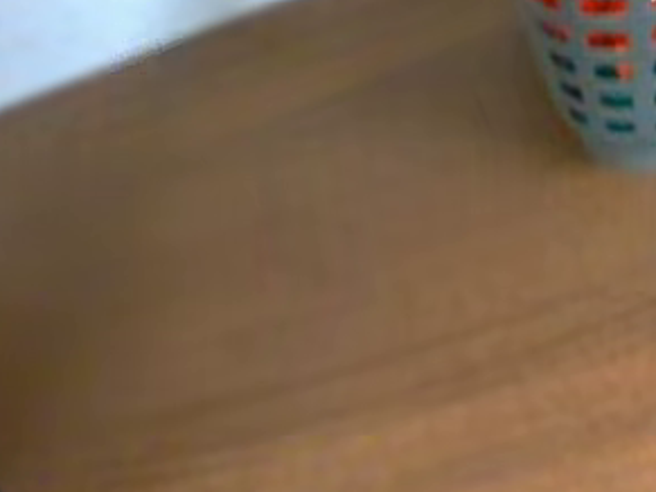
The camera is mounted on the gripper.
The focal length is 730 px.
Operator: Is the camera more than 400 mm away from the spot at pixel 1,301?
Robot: Yep.
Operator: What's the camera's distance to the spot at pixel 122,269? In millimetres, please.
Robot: 550
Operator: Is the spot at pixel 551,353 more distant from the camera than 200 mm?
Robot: Yep.
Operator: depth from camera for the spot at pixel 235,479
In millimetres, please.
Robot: 416
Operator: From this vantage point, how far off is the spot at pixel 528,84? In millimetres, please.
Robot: 502
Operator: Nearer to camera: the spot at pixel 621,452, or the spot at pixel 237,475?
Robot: spot at pixel 621,452
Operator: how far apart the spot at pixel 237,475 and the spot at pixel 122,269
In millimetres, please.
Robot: 200
